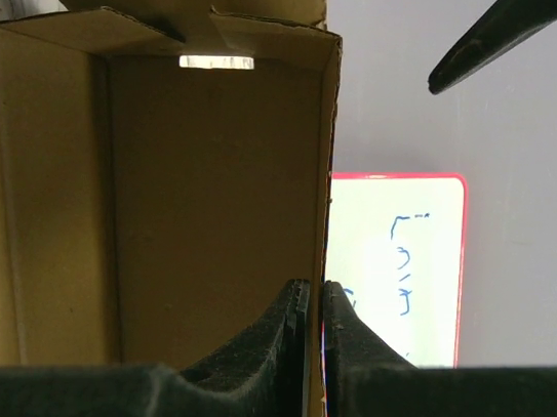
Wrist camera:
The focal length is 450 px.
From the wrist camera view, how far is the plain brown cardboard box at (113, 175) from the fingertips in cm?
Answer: 11.1
